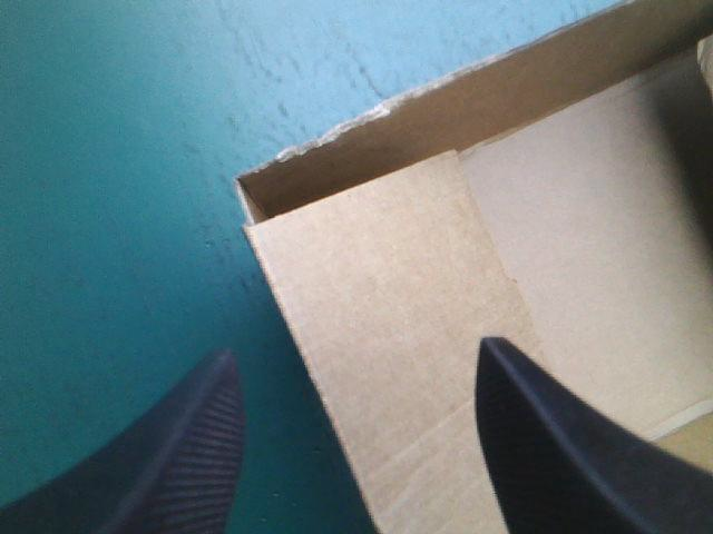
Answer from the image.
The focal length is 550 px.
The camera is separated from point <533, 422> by 87 millimeters.
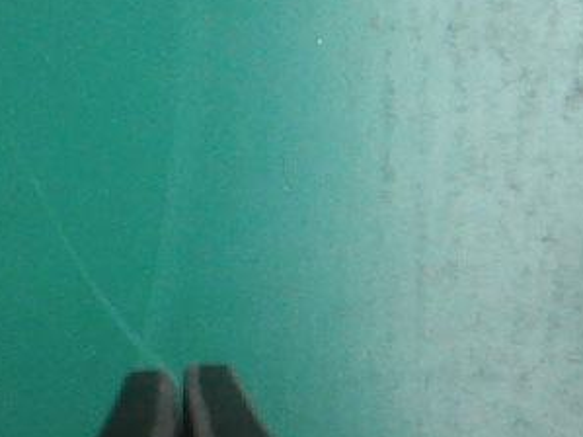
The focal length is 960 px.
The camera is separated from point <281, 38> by 314 millimeters.
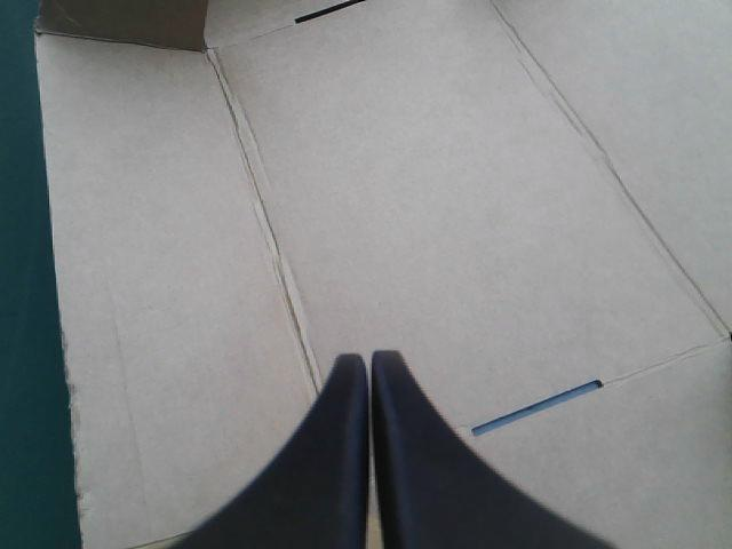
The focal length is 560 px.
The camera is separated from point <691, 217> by 274 millimeters.
